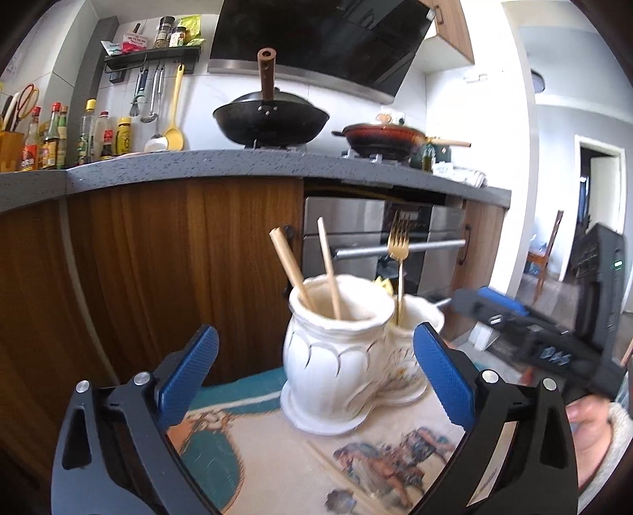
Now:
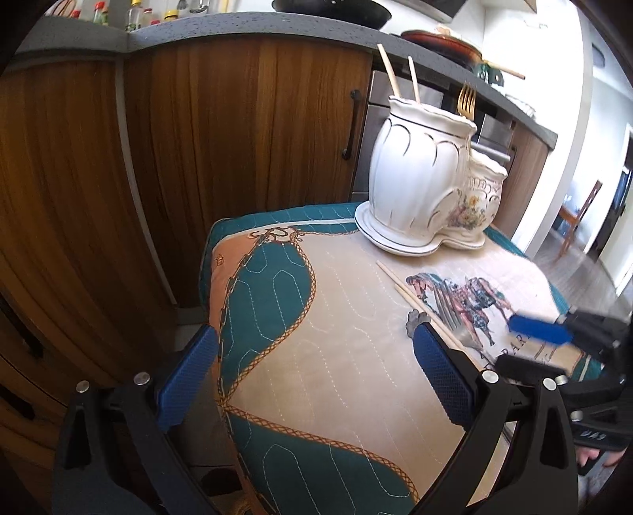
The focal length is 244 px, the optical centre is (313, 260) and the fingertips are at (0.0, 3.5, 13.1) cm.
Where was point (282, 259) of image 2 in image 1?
[214, 448]
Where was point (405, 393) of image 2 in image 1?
out of view
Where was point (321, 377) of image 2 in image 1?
out of view
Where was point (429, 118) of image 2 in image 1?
[327, 333]
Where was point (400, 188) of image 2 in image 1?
[308, 393]
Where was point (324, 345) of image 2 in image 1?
out of view
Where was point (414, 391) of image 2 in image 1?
out of view
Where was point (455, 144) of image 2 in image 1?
[363, 346]
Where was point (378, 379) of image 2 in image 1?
out of view
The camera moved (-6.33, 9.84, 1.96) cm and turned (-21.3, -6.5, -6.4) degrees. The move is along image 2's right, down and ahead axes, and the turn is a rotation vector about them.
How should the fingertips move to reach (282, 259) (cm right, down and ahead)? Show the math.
Match in image 1: (214, 448)
Lens distortion: too large to triangulate
Depth by eye: about 21.8 cm
Right of the camera = (x - centre x) * depth / focal length = (282 - 313) * 21.8 / 244 = -2.8 cm
Down from the camera = (y - centre y) * depth / focal length = (259 - 260) * 21.8 / 244 = -0.1 cm
From the fingertips = (right, down, depth) - fingertips = (-2.8, -0.1, 21.8) - (0.0, 3.5, 13.1) = (-2.8, -3.6, 8.7) cm
Would closing now pinch that exact spot? no
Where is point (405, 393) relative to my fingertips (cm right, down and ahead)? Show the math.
Match in image 1: out of view, so can't triangulate
Depth by eye: about 13.8 cm
Right of the camera: about 6.2 cm
Down from the camera: about 8.9 cm
From the fingertips = (right, down, depth) - fingertips = (6.2, 8.9, 13.8) - (0.0, 3.5, 13.1) = (6.2, 5.4, 0.7) cm
Would closing now pinch that exact spot? no
